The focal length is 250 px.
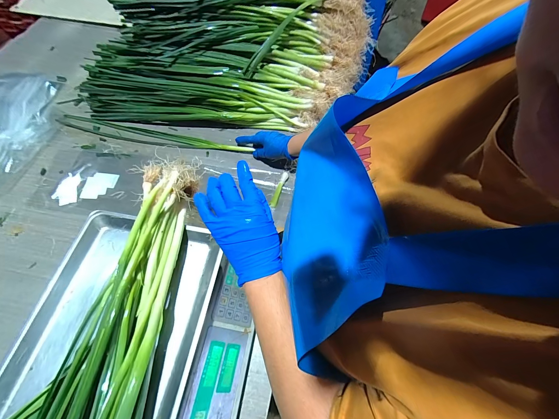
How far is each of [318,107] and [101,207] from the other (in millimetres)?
602

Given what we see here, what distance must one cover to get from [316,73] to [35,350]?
0.84 meters

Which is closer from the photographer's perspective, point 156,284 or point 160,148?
point 156,284

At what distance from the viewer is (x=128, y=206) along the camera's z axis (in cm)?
59.2

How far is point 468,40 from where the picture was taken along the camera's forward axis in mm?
174

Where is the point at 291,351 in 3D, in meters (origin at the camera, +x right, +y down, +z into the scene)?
(0.013, 0.154, 0.267)

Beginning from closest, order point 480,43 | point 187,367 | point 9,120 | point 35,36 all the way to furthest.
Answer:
point 480,43
point 187,367
point 9,120
point 35,36

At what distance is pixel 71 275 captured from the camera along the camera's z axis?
15.60 inches

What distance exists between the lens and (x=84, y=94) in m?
0.73

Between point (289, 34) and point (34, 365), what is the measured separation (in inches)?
34.86

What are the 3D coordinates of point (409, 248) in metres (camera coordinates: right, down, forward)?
(0.091, 0.027, 0.172)

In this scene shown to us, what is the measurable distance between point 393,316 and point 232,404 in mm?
366

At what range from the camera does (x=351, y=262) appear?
0.683ft

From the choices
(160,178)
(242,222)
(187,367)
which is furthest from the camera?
(160,178)

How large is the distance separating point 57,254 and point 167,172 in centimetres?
32.3

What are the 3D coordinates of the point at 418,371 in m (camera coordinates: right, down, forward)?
(0.082, 0.096, 0.146)

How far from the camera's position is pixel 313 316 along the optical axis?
22.0 centimetres

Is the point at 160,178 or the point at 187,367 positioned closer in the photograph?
the point at 187,367

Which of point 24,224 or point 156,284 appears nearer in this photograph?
point 156,284

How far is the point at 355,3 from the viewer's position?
69.0cm

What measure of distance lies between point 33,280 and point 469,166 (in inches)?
29.15

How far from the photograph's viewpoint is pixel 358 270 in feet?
0.65

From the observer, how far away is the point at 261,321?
0.29m
